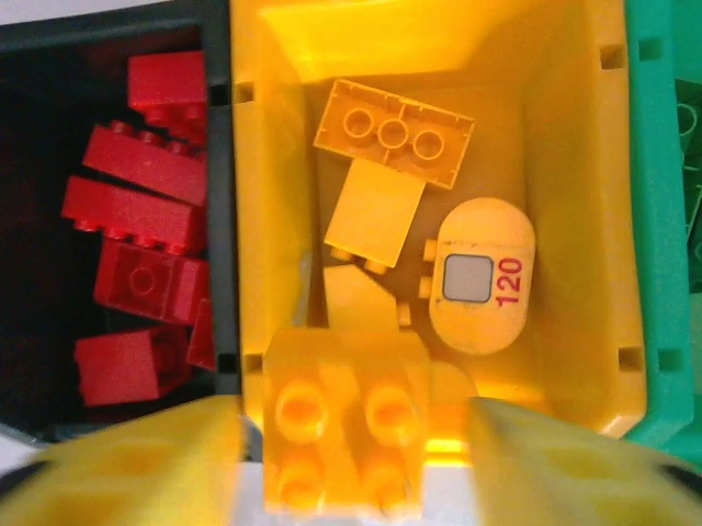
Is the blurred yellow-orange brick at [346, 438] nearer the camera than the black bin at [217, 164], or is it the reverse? blurred yellow-orange brick
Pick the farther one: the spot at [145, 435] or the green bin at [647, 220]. green bin at [647, 220]
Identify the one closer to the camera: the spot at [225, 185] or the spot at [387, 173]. spot at [225, 185]
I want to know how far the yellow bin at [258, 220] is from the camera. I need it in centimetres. 14
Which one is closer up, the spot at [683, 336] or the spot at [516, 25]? spot at [683, 336]
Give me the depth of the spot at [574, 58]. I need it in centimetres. 14
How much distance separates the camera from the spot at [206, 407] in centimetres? 8
